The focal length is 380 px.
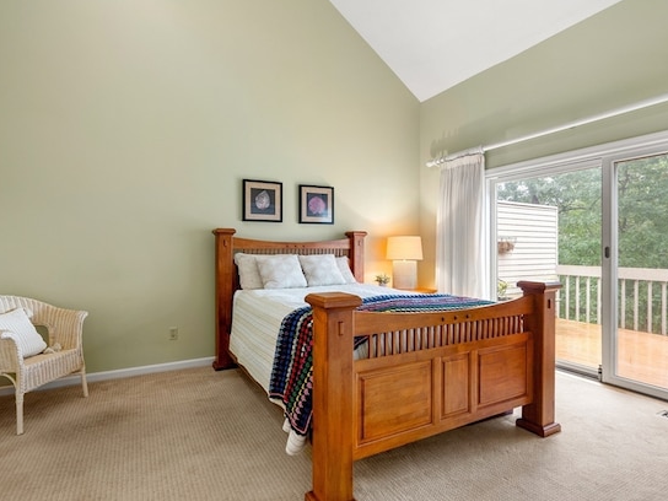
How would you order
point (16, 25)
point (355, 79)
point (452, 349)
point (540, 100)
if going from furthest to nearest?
1. point (355, 79)
2. point (540, 100)
3. point (16, 25)
4. point (452, 349)

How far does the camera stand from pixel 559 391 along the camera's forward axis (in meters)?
3.00

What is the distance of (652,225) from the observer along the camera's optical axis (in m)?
2.92

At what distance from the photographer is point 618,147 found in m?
2.97

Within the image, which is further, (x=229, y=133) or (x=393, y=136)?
(x=393, y=136)

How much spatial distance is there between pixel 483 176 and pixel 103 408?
3.92 m

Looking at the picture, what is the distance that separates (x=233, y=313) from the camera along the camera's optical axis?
133 inches

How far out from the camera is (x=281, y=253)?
384cm

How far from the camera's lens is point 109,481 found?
1.76 metres

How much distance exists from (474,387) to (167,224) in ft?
9.13

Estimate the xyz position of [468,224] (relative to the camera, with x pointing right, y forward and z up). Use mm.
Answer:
(1435, 4084, 282)

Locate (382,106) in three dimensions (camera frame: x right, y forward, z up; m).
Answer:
(0.58, 4.57, 1.74)

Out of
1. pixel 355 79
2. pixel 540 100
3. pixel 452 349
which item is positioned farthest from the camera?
pixel 355 79

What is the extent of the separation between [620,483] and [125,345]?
3461 millimetres

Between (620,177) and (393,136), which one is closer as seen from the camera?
(620,177)

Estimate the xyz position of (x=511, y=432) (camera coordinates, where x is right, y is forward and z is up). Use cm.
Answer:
(107, 231, -111)

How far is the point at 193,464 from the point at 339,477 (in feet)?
2.75

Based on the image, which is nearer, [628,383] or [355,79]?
[628,383]

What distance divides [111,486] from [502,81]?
441 cm

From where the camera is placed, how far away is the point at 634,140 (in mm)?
2874

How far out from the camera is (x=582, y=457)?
2037mm

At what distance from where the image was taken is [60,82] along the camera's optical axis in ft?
9.70

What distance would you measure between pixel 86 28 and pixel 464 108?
3685 millimetres
